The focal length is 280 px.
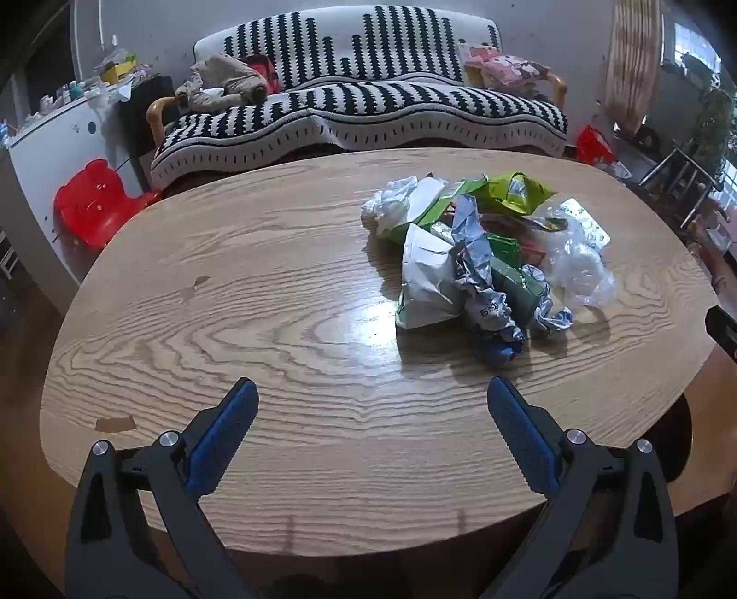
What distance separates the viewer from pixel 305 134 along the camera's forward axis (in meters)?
0.761

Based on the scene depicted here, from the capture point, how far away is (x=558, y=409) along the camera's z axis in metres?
0.171

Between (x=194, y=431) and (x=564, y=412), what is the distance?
0.232 metres

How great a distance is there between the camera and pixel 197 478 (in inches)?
2.20

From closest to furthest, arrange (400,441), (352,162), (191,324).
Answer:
(400,441) < (191,324) < (352,162)

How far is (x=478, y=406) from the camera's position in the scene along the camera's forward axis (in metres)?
0.182

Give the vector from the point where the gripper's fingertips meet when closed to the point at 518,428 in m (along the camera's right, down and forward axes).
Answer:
(0.050, 0.008, -0.052)

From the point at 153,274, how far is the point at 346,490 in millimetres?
334

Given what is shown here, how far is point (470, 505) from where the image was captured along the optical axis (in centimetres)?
13.7

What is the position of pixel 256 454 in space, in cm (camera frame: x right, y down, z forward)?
(-7.9, 10.6, 16.4)

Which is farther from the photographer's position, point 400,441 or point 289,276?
point 289,276

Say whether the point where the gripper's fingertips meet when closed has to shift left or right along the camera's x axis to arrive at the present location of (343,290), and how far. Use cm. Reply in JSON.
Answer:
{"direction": "left", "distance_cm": 2.3}

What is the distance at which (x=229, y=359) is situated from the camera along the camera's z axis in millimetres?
211

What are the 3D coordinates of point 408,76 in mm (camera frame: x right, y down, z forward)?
(179, -1046, 1018)

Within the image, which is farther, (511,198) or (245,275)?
(245,275)

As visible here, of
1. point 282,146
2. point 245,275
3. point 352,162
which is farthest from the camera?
point 282,146

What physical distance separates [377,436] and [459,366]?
0.262 feet

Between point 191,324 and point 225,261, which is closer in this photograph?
point 191,324

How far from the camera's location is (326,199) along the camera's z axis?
35.9cm

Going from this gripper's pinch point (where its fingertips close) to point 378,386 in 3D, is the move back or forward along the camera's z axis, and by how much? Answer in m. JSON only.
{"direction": "forward", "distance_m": 0.065}

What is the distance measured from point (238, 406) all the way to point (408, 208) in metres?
0.225

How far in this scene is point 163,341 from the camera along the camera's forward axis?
0.223 metres

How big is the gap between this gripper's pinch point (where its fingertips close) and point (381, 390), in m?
0.071

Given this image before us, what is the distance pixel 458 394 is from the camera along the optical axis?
0.618 feet

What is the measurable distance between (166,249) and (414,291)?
34.8 cm

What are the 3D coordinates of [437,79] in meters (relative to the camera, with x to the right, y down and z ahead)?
(0.325, -1.063, 1.031)

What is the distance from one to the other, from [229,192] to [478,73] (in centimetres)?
130.8
